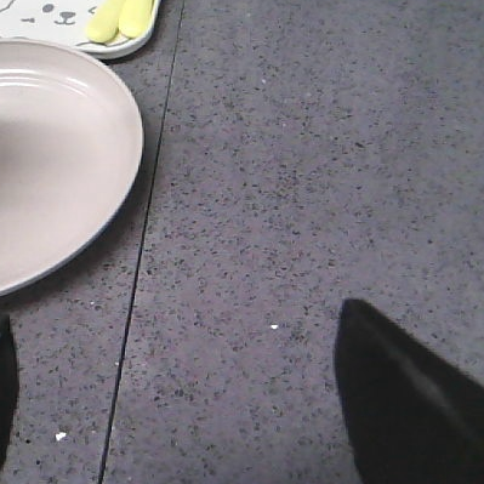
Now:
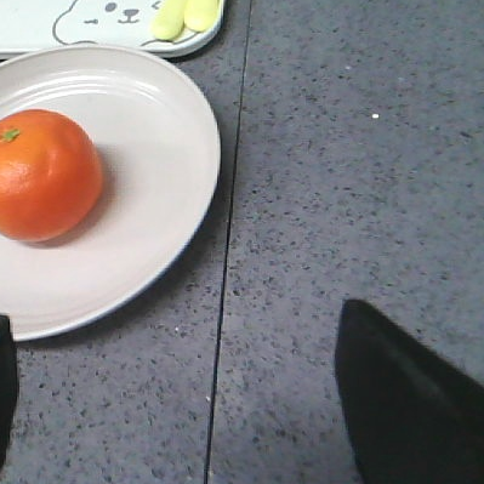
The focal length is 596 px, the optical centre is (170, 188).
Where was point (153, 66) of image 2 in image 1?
[85, 65]
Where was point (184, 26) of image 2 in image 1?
[118, 31]
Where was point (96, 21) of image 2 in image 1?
[33, 19]
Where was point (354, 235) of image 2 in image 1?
[258, 226]
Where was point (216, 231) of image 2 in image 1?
[135, 217]
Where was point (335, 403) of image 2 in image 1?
[229, 367]
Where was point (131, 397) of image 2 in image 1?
[44, 362]
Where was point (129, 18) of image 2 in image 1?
[65, 20]
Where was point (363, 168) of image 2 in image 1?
[270, 168]
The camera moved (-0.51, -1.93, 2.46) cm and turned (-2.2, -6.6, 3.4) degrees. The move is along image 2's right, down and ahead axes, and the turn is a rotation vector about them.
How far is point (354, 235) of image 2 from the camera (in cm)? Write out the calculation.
In image 1: (258, 226)
Lens distortion: small
With the camera's turn undone = (258, 226) rotated by (2.2, 6.6, -3.4) degrees = (331, 196)
Disparity in y = 196 − 235 = -39 px
Pixels from centre = 196 − 188 = 8 px
Depth = (focal length × move down − pixels from centre × move ahead) ÷ disparity = (596 × (-1.93) − 8 × 2.46) ÷ (-39) = (-1150.28 − 19.68) ÷ (-39) = -1169.96 ÷ (-39) = 30.0 cm
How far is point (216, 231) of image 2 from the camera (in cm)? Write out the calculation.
In image 1: (135, 217)
Lens distortion: small
With the camera's turn undone = (135, 217) rotated by (2.2, 6.6, -3.4) degrees = (205, 194)
Disparity in y = 194 − 231 = -37 px
Pixels from centre = 194 − 188 = 6 px
Depth = (focal length × move down − pixels from centre × move ahead) ÷ disparity = (596 × (-1.93) − 6 × 2.46) ÷ (-37) = (-1150.28 − 14.76) ÷ (-37) = -1165.04 ÷ (-37) = 31.5 cm
